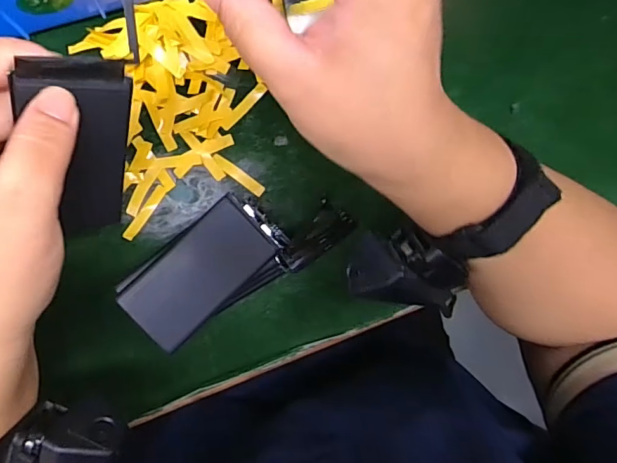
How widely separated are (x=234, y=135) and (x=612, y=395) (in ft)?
0.833

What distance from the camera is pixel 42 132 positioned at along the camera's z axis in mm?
153

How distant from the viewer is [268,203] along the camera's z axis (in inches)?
11.49

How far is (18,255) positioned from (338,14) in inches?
5.31

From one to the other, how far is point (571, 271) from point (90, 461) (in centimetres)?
24.7

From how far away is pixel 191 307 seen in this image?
0.244 metres

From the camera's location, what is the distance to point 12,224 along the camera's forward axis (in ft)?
0.468

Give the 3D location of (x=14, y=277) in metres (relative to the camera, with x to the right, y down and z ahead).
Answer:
(-0.102, 0.016, 0.148)

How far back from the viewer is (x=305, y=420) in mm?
269

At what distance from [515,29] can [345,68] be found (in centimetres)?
23.4

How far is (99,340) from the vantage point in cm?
26.5

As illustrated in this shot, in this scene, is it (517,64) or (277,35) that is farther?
(517,64)

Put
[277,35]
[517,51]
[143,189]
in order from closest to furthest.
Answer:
[277,35], [143,189], [517,51]

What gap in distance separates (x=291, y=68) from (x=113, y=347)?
0.203 m

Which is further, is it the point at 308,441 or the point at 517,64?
the point at 517,64

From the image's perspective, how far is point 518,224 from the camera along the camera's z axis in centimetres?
21.6

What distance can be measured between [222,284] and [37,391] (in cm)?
10.6

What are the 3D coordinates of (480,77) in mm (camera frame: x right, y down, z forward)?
(120, -108, 331)

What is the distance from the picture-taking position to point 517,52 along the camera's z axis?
1.089 feet

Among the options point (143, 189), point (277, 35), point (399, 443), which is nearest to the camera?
point (277, 35)

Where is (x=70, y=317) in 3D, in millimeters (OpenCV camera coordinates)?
(-142, 51, 259)

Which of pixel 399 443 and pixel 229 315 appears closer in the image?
pixel 399 443

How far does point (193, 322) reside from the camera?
24.3 cm
